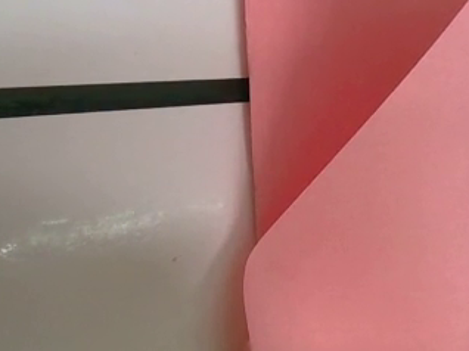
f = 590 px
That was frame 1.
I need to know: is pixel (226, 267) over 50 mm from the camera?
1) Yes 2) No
1

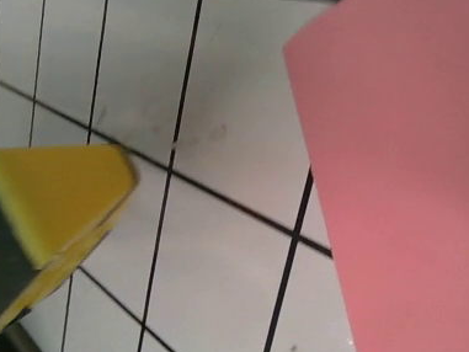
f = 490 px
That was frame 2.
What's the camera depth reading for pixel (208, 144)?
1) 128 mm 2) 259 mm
2

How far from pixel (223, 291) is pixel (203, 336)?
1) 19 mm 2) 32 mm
2

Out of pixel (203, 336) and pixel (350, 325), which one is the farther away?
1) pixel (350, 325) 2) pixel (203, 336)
2

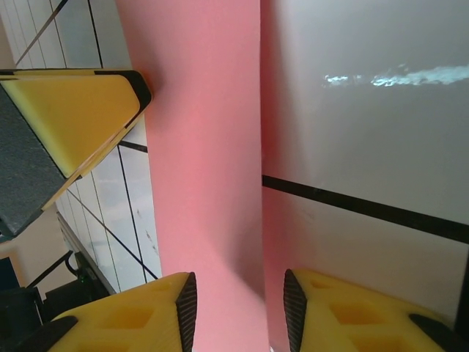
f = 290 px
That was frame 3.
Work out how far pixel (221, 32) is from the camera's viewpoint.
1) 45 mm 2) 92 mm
2

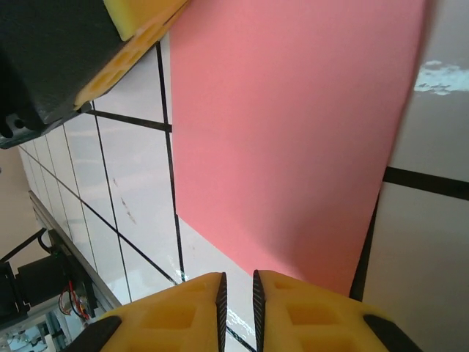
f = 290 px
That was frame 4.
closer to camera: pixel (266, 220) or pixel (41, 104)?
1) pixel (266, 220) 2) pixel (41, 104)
2

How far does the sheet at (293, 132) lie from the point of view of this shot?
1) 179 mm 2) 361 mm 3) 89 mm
3

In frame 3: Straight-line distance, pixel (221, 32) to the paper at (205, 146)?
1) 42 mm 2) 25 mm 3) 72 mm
1

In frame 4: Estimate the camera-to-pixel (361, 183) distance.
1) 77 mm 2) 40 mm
1

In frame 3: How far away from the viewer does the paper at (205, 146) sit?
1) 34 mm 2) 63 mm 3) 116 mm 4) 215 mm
3

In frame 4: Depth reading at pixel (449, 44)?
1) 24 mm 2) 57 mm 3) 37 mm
2

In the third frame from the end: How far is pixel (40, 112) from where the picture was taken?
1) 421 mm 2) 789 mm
1

